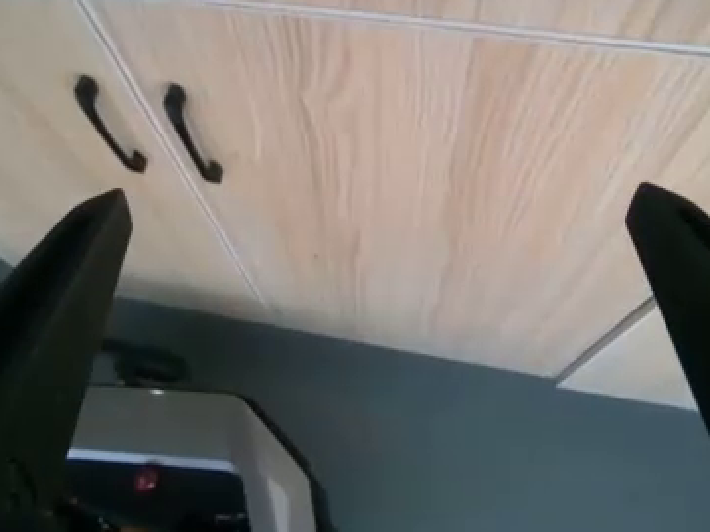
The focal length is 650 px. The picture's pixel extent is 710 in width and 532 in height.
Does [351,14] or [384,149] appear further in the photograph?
[384,149]

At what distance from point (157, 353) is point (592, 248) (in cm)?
70.7

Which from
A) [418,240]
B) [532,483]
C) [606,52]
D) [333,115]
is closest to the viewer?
[606,52]

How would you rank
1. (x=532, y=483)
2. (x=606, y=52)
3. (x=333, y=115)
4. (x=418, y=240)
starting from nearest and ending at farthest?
(x=606, y=52) → (x=333, y=115) → (x=418, y=240) → (x=532, y=483)

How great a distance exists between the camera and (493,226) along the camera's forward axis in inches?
21.57

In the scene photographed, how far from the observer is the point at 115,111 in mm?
474

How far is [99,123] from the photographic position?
0.483m

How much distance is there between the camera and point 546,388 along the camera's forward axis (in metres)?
1.005

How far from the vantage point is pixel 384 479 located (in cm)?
95.8

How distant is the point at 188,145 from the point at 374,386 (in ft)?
2.021

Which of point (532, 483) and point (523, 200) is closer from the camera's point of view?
point (523, 200)

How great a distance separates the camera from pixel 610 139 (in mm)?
406

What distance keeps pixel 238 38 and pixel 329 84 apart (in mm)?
63

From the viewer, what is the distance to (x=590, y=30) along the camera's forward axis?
1.060ft

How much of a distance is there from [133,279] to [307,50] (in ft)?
2.081

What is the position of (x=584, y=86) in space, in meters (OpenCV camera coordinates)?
(0.129, -0.102, 0.363)

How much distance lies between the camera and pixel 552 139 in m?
0.415

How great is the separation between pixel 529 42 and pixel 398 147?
0.453 feet

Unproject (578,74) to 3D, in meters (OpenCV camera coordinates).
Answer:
(0.123, -0.106, 0.355)

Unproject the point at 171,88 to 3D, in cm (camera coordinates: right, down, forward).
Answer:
(-12.6, -12.1, 43.1)

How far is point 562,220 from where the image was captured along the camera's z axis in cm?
51.6

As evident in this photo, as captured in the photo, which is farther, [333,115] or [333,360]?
[333,360]

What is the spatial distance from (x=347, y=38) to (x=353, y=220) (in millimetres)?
242
